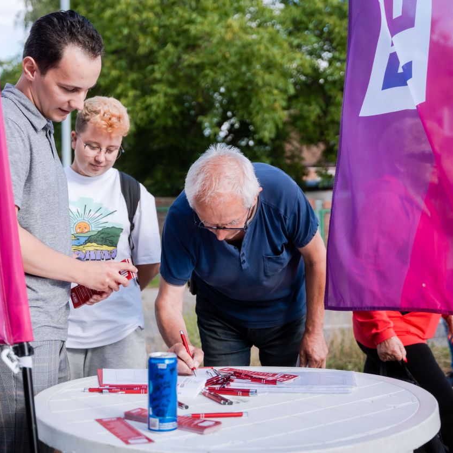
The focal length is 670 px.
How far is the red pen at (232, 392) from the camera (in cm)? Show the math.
Edges: (208, 390), (256, 393)
Actual size across the view ≈ 16.5 cm
Apparent size = √((256 − 208)² + (393 − 390)²) = 48 px
Depth = focal length × actual size / apparent size = 670 × 16.5 / 48 = 230.3 cm
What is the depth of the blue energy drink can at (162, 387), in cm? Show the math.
Edges: (162, 352), (162, 432)
Actual size across the view ≈ 21.0 cm
Apparent size = 432 − 352 = 80 px
Depth = focal length × actual size / apparent size = 670 × 21.0 / 80 = 175.9 cm
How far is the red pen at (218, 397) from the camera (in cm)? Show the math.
Edges: (202, 390), (231, 405)
Actual size across the view ≈ 10.6 cm
Apparent size = √((231 − 202)² + (405 − 390)²) = 33 px
Depth = focal length × actual size / apparent size = 670 × 10.6 / 33 = 215.2 cm
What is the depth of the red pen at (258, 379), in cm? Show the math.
Edges: (234, 375), (277, 383)
Actual size across the view ≈ 15.6 cm
Apparent size = √((277 − 234)² + (383 − 375)²) = 44 px
Depth = focal length × actual size / apparent size = 670 × 15.6 / 44 = 237.5 cm
